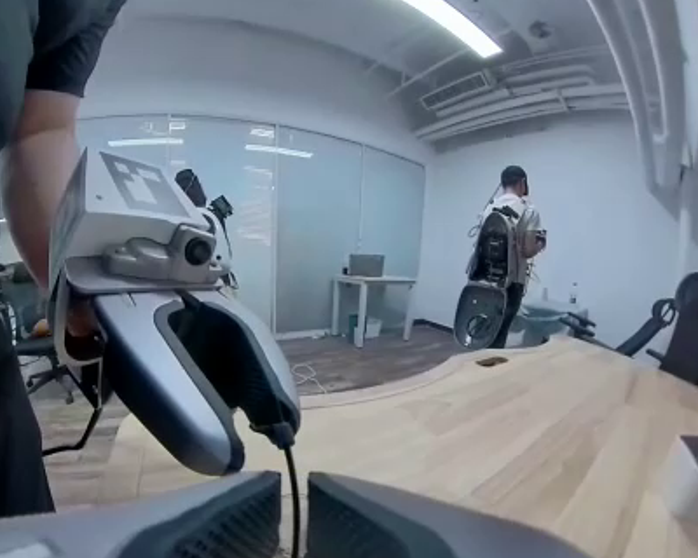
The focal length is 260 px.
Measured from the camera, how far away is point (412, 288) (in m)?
3.41

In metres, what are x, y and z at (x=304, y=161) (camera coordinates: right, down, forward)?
(-0.459, -1.343, 2.939)

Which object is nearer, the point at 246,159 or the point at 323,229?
the point at 246,159

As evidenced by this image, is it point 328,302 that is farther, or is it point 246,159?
point 328,302

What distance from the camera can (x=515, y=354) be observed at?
2.084 ft

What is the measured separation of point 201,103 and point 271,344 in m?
3.13

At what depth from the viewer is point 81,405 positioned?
3.534 feet

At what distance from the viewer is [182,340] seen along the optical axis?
5.25 inches

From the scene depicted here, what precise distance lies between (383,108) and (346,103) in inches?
21.90

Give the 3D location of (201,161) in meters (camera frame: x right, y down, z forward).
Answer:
(-1.395, -1.248, 2.352)

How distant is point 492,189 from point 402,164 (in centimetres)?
120.7

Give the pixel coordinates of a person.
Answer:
(515, 211)

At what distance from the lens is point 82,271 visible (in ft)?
0.30

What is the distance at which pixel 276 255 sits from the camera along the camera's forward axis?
9.374 ft

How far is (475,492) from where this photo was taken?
191 mm

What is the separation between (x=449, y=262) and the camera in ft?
12.26

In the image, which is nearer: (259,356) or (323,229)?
(259,356)

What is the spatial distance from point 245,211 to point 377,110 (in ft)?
7.23
